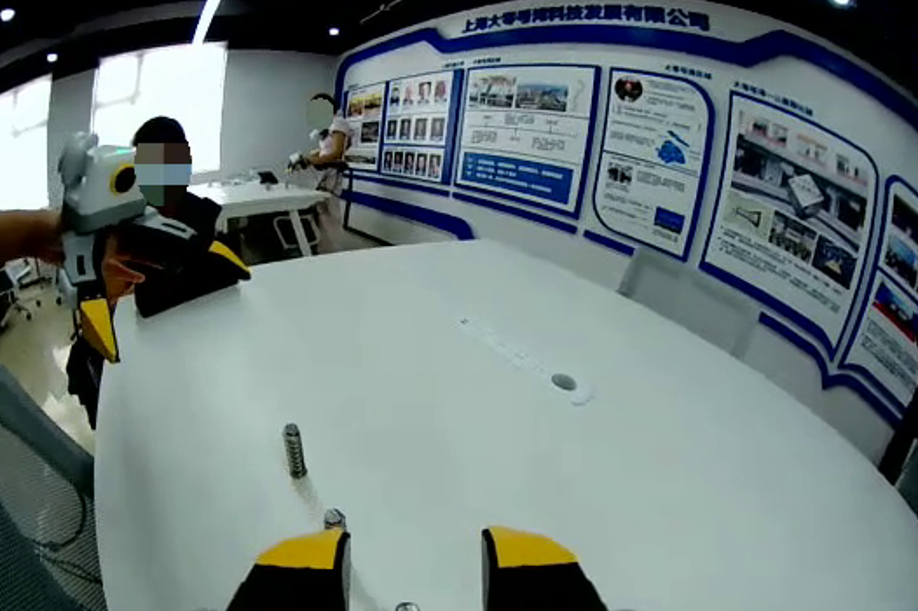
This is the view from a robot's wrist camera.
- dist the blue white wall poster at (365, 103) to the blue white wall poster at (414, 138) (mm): 1078
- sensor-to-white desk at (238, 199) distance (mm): 1931
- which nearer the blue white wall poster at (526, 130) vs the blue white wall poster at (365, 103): blue white wall poster at (526, 130)
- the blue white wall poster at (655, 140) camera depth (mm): 1468
